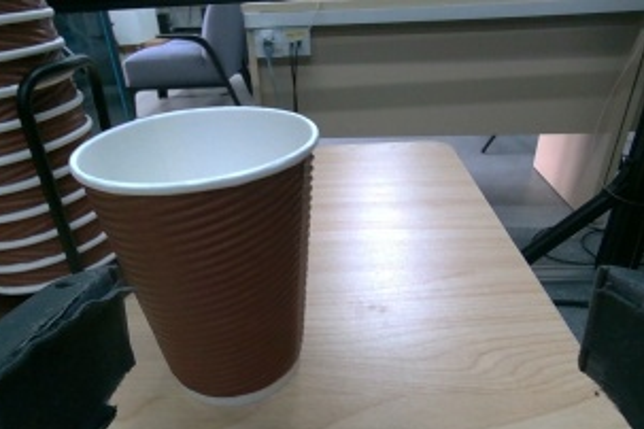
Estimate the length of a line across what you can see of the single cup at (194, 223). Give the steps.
Real size ≈ 12.2 cm
Endpoints: (194, 109), (194, 389)
Size in pixels = 389 - 109 = 280 px
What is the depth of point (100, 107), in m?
0.275
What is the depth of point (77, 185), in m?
0.245
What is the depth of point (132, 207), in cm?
13.8
